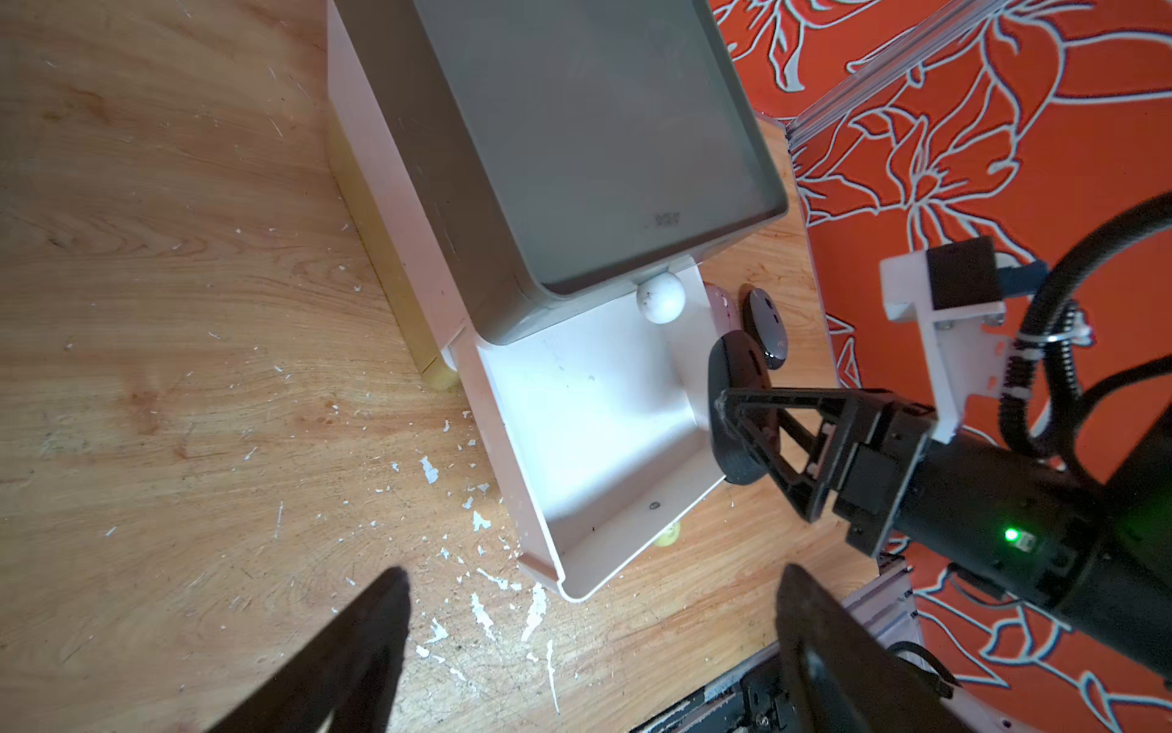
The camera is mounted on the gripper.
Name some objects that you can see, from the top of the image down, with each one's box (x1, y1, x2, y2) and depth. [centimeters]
1. gray storage box: [336, 0, 788, 345], 17.6 cm
2. white ball: [636, 272, 686, 324], 23.1 cm

